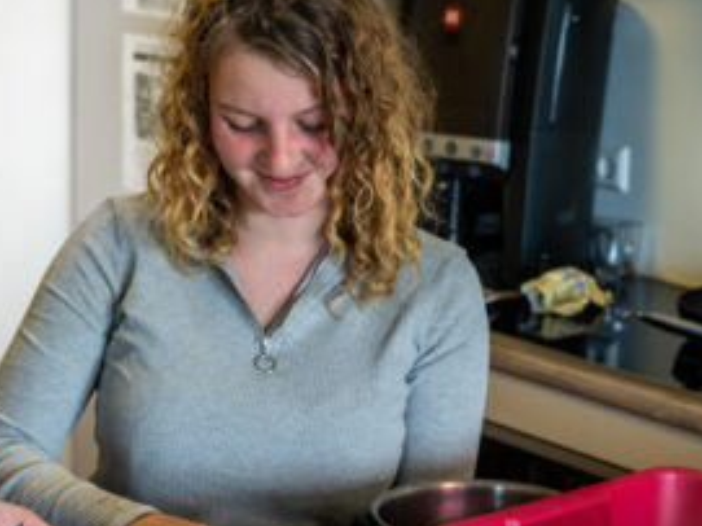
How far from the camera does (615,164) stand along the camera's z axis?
3376 millimetres

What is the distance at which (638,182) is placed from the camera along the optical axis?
11.0 feet

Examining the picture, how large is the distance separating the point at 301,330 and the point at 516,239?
1479 mm

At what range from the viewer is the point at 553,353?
2819mm

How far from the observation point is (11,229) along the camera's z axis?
357 cm

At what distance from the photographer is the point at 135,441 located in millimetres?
1754

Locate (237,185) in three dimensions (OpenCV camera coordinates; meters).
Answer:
(-0.11, -0.08, 1.77)

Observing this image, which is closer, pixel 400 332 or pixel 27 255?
pixel 400 332

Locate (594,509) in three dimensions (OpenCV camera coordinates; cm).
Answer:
(19, 19, 142)

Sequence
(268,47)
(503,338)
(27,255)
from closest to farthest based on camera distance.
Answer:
(268,47) < (503,338) < (27,255)

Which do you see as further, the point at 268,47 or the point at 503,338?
the point at 503,338

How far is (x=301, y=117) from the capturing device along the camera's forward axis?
170 cm

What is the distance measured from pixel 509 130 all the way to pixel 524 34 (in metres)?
0.16

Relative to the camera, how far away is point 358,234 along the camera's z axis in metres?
1.76

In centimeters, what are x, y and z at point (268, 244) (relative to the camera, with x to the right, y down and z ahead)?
(-8, -2, 179)

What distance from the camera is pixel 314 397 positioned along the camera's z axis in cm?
175

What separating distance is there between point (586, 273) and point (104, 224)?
156 centimetres

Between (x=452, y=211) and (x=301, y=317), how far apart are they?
1.53m

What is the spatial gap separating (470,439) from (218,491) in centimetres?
26

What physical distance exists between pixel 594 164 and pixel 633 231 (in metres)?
0.14

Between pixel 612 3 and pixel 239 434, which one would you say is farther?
pixel 612 3

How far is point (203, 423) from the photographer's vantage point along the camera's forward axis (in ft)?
5.71

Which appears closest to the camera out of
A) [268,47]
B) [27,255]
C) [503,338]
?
[268,47]
